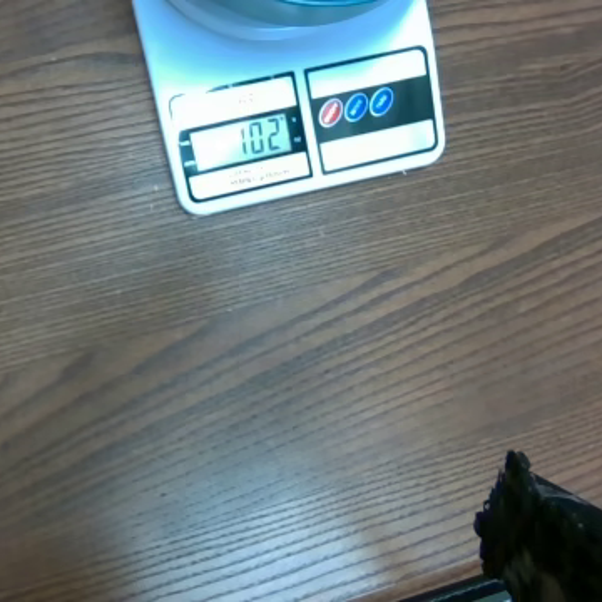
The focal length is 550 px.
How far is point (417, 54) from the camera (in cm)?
29.2
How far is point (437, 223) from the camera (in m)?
0.323
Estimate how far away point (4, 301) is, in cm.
30.3
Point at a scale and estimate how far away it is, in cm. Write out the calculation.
Location: (300, 111)
Opposite edges: (157, 110), (434, 51)
Size in the image = sqrt((434 - 157)^2 + (110 - 51)^2) = 283 px
True size: about 15.3 cm
Depth = focal length * true size / size in the image = 550 * 15.3 / 283 = 29.7 cm
